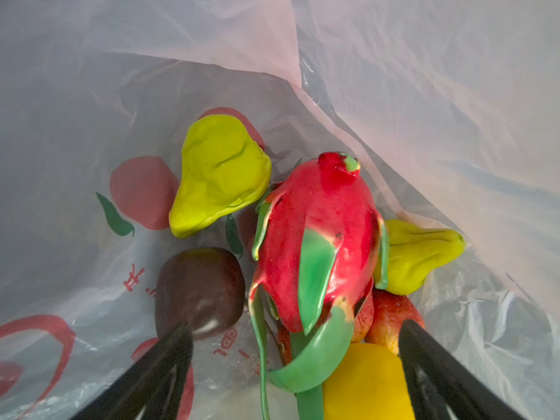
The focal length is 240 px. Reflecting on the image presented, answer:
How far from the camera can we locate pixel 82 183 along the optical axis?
0.573 ft

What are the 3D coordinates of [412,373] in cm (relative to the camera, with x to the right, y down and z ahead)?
(4.8, 5.5, 8.3)

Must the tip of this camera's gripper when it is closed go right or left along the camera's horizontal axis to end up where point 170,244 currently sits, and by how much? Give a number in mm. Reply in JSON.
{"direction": "left", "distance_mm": 91}

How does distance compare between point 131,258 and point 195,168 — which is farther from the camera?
point 131,258

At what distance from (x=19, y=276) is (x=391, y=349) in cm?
26.6

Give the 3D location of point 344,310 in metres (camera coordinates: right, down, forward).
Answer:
(0.039, 0.056, 0.139)

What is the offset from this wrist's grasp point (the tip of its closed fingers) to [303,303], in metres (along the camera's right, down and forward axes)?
(0.008, 0.001, 0.038)

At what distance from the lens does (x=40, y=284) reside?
0.548 ft

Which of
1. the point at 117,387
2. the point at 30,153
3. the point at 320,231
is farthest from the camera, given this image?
the point at 30,153

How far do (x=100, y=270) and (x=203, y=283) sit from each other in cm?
7.9

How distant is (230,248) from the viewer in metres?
0.202

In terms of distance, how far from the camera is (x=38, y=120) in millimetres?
168

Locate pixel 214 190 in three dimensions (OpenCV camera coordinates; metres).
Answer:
(-0.041, -0.012, 0.154)

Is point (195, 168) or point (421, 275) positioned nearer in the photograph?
point (195, 168)

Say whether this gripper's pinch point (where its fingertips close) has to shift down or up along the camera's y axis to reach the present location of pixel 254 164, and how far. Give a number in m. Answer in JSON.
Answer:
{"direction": "up", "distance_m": 0.078}

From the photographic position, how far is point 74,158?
0.569ft

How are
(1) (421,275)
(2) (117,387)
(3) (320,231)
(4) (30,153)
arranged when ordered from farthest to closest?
(1) (421,275) > (4) (30,153) > (3) (320,231) > (2) (117,387)

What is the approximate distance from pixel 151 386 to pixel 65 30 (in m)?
0.224

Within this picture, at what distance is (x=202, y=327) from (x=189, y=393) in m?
0.078

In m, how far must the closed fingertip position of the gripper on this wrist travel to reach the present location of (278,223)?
0.068

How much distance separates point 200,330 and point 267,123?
0.163 metres

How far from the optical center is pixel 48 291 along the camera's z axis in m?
0.168

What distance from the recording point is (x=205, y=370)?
0.196m

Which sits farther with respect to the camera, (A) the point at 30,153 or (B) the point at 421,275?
(B) the point at 421,275

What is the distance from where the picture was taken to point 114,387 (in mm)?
71

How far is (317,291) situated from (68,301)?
16.9 cm

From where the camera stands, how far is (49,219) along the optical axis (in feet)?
0.555
